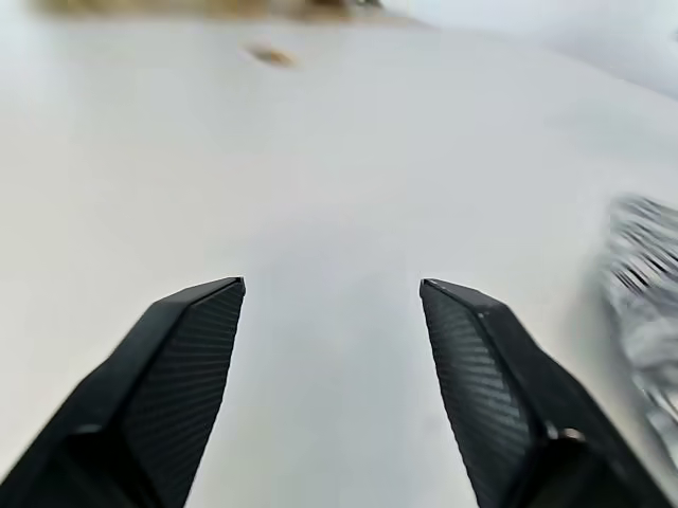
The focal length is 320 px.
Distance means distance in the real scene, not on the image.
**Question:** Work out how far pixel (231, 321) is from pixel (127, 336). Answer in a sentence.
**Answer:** distance from pixel (231, 321) to pixel (127, 336) is roughly 0.030 m

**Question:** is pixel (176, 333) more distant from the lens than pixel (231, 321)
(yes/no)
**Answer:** no

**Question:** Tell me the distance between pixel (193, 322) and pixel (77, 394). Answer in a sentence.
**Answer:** A straight line from pixel (193, 322) to pixel (77, 394) would be 0.022 m long.

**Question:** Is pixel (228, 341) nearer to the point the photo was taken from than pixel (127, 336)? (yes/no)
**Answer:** no

